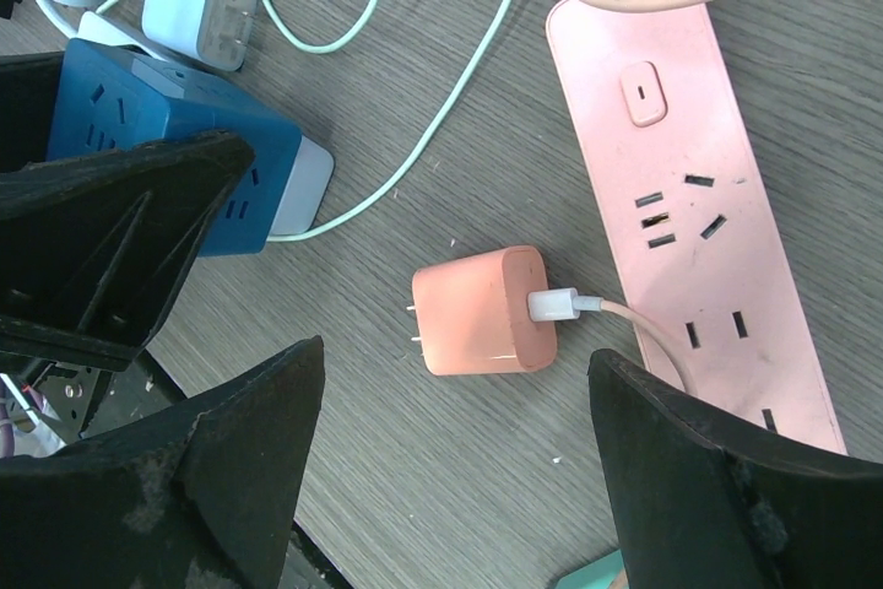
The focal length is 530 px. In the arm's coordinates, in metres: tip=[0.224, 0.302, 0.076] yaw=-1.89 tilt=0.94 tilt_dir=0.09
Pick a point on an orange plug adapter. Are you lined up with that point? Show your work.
Orange plug adapter: pixel (482, 338)
Where the gripper would land if it went straight down: (498, 343)
Error right in the picture: about -0.006 m
Error up in the picture: about 0.002 m
Picture right, in the arm's axes = (cos(yaw), sin(yaw)) = (cos(-1.89), sin(-1.89)) = (-0.314, -0.949)
Picture up, in the arm's axes = (-sin(yaw), cos(yaw)) = (0.949, -0.314)
Move = error right * picture right + error up * picture up = -0.006 * (-0.314, -0.949) + 0.002 * (0.949, -0.314) = (0.004, 0.005) m
New position = tip + move = (0.224, 0.302) + (0.004, 0.005) = (0.228, 0.307) m
Length of the move = sqrt(0.004^2 + 0.005^2) = 0.006 m
Lined up (within 0.02 m)? 0.006 < 0.02, so yes
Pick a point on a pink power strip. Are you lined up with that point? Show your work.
Pink power strip: pixel (655, 113)
Where the gripper would land if it went straight down: (498, 343)
Error right in the picture: about 0.048 m
Error up in the picture: about 0.069 m
Picture right, in the arm's axes = (cos(yaw), sin(yaw)) = (cos(-1.89), sin(-1.89)) = (-0.314, -0.949)
Picture up, in the arm's axes = (-sin(yaw), cos(yaw)) = (0.949, -0.314)
Move = error right * picture right + error up * picture up = 0.048 * (-0.314, -0.949) + 0.069 * (0.949, -0.314) = (0.050, -0.067) m
New position = tip + move = (0.224, 0.302) + (0.050, -0.067) = (0.274, 0.235) m
Length of the move = sqrt(0.050^2 + (-0.067)^2) = 0.084 m
Lined up (within 0.02 m)? 0.084 >= 0.02, so no
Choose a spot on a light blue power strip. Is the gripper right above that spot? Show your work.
Light blue power strip: pixel (601, 567)
Where the gripper would land if it went straight down: (498, 343)
Error right in the picture: about 0.030 m
Error up in the picture: about -0.081 m
Picture right, in the arm's axes = (cos(yaw), sin(yaw)) = (cos(-1.89), sin(-1.89)) = (-0.314, -0.949)
Picture up, in the arm's axes = (-sin(yaw), cos(yaw)) = (0.949, -0.314)
Move = error right * picture right + error up * picture up = 0.030 * (-0.314, -0.949) + (-0.081) * (0.949, -0.314) = (-0.086, -0.003) m
New position = tip + move = (0.224, 0.302) + (-0.086, -0.003) = (0.138, 0.299) m
Length of the move = sqrt((-0.086)^2 + (-0.003)^2) = 0.086 m
Lined up (within 0.02 m)? 0.086 >= 0.02, so no
